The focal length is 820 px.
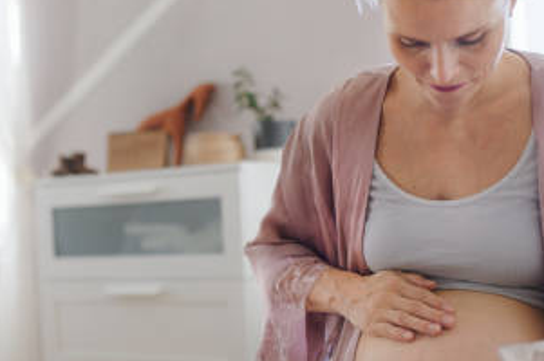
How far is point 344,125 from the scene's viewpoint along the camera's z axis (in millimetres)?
1386

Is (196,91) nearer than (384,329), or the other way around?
(384,329)

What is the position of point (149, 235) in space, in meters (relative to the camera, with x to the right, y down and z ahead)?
(-0.38, 0.17, 2.54)

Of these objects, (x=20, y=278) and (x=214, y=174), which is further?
(x=20, y=278)

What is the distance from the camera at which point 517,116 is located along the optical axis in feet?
4.11

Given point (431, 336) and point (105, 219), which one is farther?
point (105, 219)

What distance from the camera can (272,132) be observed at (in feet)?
8.61

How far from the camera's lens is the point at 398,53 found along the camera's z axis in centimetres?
119

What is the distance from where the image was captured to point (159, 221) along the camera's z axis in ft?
8.27

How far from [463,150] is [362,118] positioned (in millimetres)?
186

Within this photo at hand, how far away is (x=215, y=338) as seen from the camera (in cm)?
237

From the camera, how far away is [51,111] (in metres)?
3.37

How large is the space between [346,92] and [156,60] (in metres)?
1.86

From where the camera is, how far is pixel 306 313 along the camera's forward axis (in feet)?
4.43

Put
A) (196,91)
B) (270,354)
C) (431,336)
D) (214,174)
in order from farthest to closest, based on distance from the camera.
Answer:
1. (196,91)
2. (214,174)
3. (270,354)
4. (431,336)

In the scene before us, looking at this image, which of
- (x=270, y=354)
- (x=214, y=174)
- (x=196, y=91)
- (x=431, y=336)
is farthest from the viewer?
(x=196, y=91)

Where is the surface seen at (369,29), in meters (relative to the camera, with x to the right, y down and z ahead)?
(0.31, -0.47, 2.67)

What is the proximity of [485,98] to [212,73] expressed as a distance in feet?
6.05

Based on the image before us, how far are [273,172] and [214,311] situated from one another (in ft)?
1.49

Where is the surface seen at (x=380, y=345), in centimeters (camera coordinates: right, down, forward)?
(16, 24, 118)

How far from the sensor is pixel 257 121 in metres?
2.68

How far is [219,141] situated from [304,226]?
122cm

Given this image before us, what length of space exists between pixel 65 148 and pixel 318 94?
1169 millimetres
